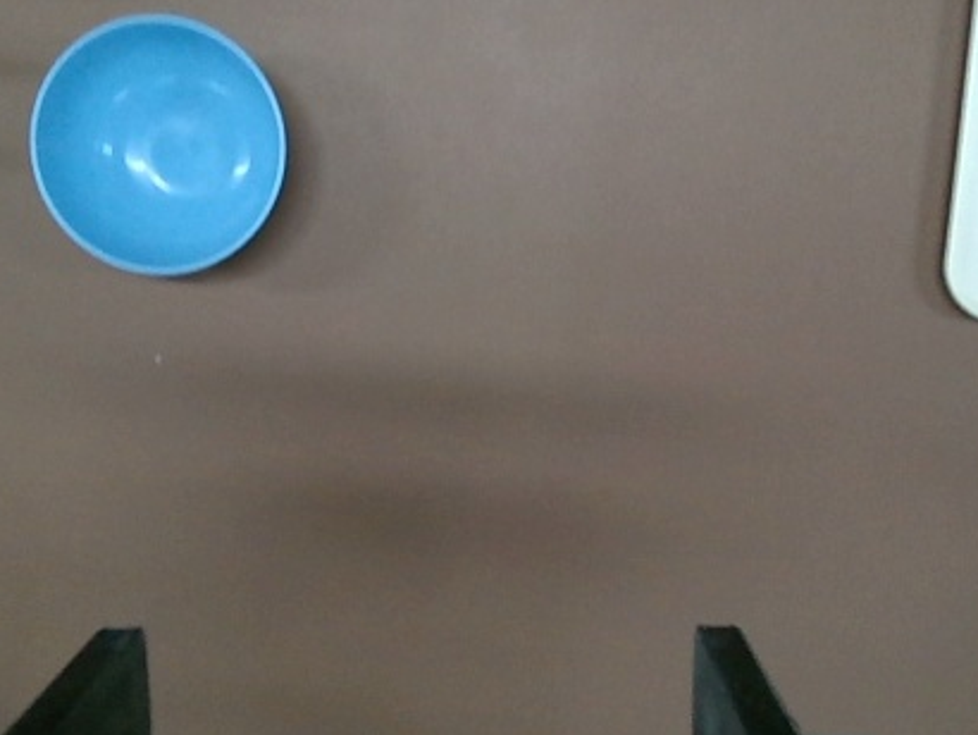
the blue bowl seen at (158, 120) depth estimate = 516 millimeters
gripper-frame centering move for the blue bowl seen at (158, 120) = left 172 millimeters, up 130 millimeters
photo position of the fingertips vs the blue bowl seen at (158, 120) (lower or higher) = lower
